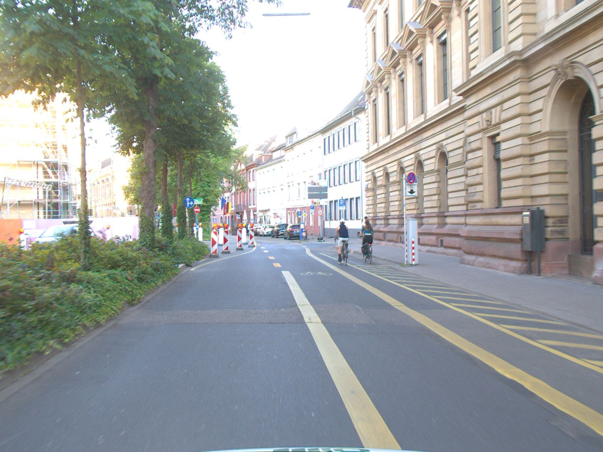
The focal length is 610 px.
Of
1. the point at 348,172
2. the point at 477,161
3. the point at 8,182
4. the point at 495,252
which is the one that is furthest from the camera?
the point at 8,182

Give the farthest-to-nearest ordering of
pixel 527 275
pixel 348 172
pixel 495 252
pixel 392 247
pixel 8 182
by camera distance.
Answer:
pixel 8 182
pixel 348 172
pixel 392 247
pixel 495 252
pixel 527 275

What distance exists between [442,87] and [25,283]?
23.0m

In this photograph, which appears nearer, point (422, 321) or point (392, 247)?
point (422, 321)

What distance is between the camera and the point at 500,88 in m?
18.2

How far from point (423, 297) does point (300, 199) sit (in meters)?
65.7

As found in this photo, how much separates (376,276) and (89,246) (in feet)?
29.5

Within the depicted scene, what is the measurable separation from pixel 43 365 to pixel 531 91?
558 inches

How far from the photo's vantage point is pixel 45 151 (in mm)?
65290

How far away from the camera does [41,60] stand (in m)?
9.56

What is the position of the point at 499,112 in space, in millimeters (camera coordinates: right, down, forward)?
(5882, -3214, 18135)

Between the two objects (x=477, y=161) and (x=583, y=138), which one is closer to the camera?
(x=583, y=138)

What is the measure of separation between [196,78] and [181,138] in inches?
261

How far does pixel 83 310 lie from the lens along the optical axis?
859cm

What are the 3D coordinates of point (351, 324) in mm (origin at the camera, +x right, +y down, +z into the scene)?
(762, 1432, 9337)

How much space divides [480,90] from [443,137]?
21.1 ft

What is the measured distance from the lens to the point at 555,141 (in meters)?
15.8

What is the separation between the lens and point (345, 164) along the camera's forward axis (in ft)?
200

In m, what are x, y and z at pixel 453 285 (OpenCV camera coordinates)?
(3.88, 1.44, 15.58)

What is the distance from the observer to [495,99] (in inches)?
725

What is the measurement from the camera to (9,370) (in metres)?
5.72

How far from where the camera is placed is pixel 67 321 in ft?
25.6

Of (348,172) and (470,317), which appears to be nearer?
(470,317)
